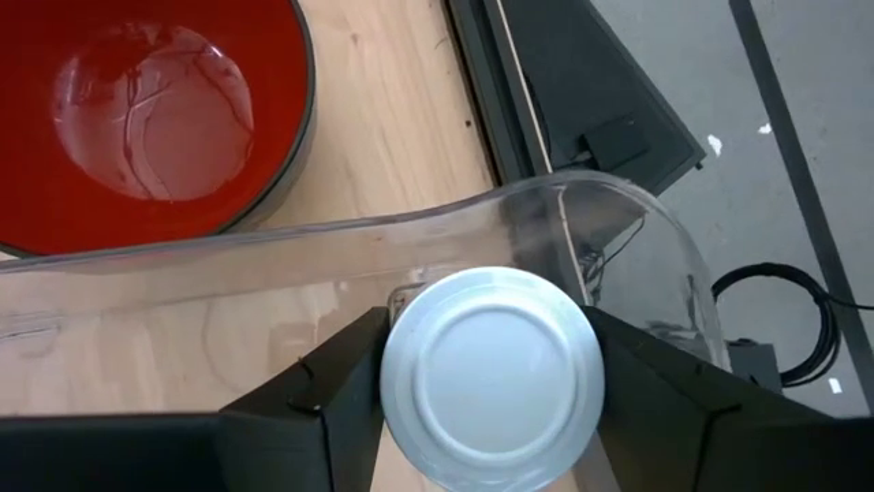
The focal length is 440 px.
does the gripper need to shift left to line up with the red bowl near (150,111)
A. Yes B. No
A.
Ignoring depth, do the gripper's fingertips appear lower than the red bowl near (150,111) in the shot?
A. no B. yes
B.
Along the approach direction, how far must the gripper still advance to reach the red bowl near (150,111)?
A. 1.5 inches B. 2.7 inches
B.
